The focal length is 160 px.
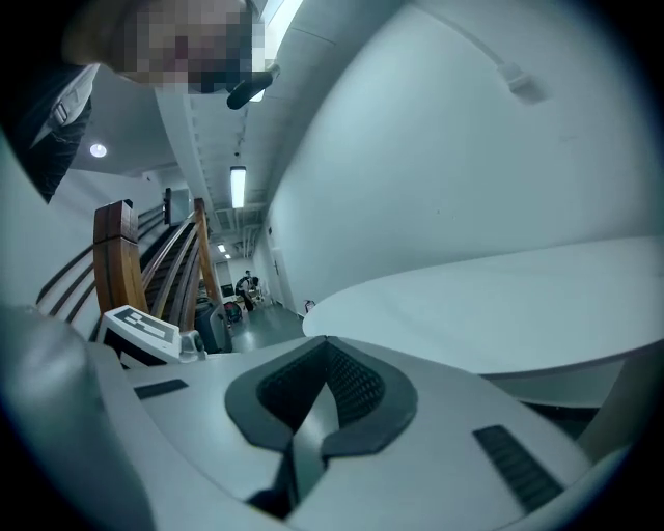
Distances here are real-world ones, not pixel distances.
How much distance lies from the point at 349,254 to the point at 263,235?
3376 millimetres

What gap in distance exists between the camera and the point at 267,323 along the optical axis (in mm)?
2805

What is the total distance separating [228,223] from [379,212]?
417.0 centimetres

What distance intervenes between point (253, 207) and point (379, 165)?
121.91 inches

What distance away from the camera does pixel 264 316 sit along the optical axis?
3.223 meters

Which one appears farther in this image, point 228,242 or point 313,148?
point 228,242

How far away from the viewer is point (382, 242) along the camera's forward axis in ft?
2.875

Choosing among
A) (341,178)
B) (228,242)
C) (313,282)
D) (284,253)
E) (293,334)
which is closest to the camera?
(341,178)

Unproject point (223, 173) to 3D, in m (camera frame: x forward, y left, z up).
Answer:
(1.978, 1.720, 1.403)

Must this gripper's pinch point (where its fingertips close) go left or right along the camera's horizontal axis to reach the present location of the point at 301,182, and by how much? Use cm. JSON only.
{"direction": "left", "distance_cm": 33.1}

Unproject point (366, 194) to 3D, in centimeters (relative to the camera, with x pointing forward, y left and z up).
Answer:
(88.6, -20.4, 41.0)

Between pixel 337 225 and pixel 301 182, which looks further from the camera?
pixel 301 182

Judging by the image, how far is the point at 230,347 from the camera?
1768 millimetres

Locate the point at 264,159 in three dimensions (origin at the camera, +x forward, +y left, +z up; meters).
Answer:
(2.009, 1.040, 1.568)

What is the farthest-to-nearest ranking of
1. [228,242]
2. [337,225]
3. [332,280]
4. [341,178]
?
1. [228,242]
2. [332,280]
3. [337,225]
4. [341,178]

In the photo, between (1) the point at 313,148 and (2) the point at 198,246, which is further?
(2) the point at 198,246

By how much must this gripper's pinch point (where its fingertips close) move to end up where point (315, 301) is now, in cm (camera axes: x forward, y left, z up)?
(180.9, 20.4, -43.1)

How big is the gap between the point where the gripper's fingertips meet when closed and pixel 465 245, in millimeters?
670

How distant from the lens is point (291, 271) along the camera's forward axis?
248.4 centimetres

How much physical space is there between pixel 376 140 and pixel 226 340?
2.558 metres

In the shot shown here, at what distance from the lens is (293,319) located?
277.0 centimetres

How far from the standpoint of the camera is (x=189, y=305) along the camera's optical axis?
1.205 metres

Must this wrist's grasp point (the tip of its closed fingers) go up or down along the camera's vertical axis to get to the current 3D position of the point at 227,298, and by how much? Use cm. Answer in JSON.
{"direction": "down", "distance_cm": 97.8}

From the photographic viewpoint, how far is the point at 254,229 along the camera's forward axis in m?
3.971

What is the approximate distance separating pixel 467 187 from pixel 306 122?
1.549 metres

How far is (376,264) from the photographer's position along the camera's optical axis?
0.956m

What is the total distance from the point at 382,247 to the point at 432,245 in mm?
299
